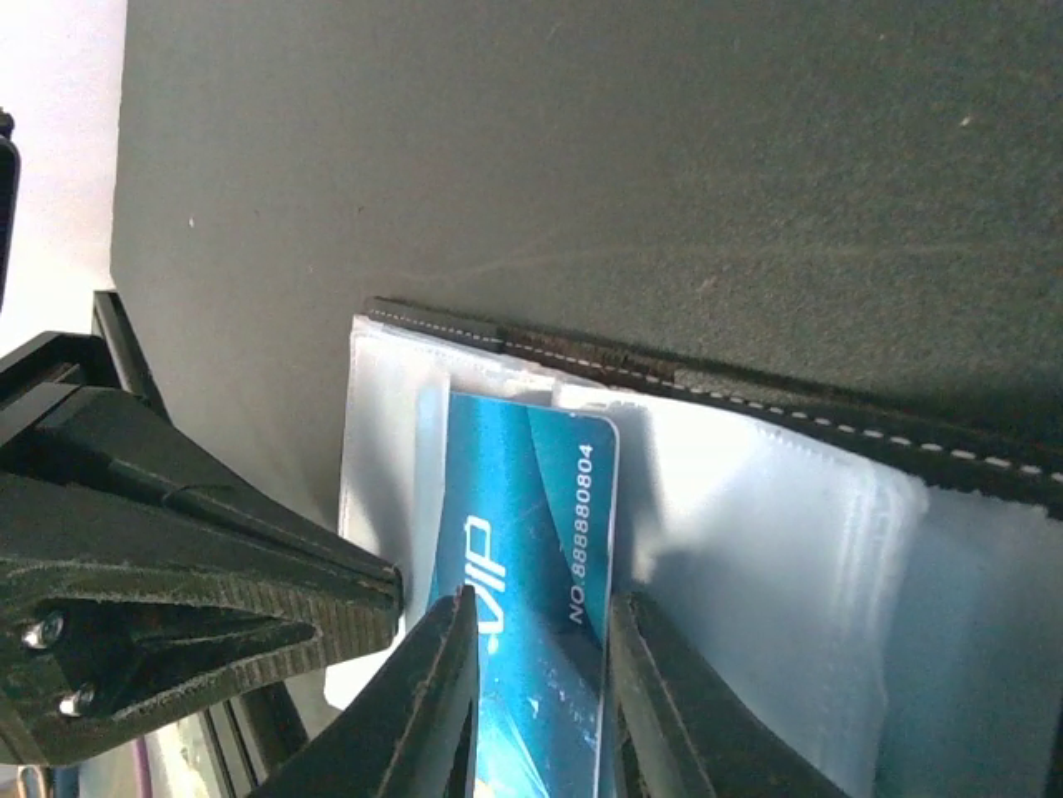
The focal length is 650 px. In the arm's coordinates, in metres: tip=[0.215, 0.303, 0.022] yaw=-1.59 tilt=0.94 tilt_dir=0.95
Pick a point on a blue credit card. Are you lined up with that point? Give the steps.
Blue credit card: at (529, 499)
Spot straight below the gripper: (559, 623)
Offset right in the picture ≈ -0.005 m
Offset up in the picture ≈ 0.019 m
Picture right, in the arm's axes = (cos(yaw), sin(yaw)) = (cos(-1.59), sin(-1.59)) = (-0.019, -1.000)
Picture up, in the arm's axes = (-sin(yaw), cos(yaw)) = (1.000, -0.019)
Move = offset right × picture right + offset up × picture up = -0.005 × (-0.019, -1.000) + 0.019 × (1.000, -0.019) = (0.019, 0.005) m
New position = tip + move = (0.215, 0.303) + (0.019, 0.005) = (0.234, 0.308) m
Distance to move = √(0.019² + 0.005²) = 0.01965 m
Lined up (within 0.02 m)? 0.01965 < 0.02, so yes
